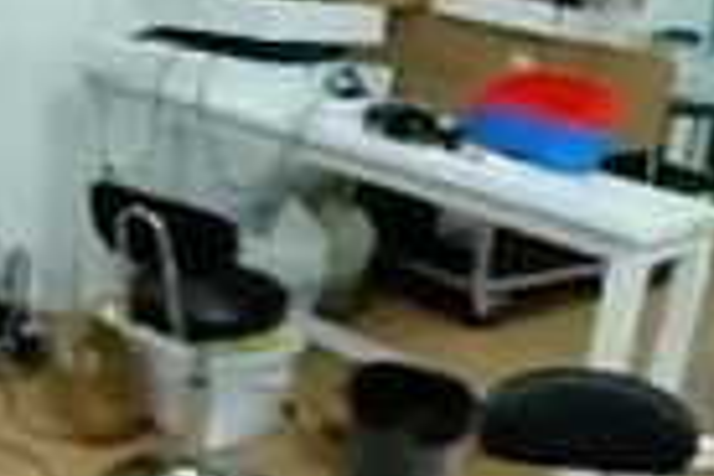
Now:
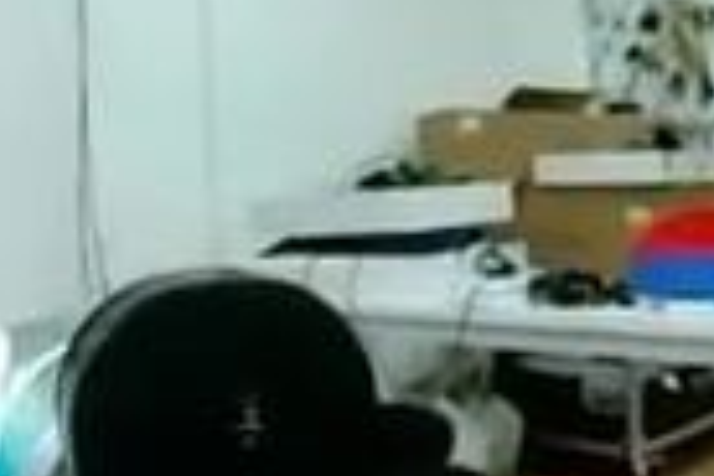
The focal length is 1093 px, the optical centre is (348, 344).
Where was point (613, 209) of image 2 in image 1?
[498, 52]
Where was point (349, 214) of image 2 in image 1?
[217, 13]
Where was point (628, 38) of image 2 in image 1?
out of view
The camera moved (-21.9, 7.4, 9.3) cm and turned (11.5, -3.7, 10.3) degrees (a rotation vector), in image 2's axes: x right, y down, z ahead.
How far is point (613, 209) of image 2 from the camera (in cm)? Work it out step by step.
Match in image 1: (498, 52)
Lens distortion: too large to triangulate
Depth ~ 290.8 cm
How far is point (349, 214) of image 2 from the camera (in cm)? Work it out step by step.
Match in image 1: (217, 13)
Lens distortion: too large to triangulate
Depth ~ 227.3 cm
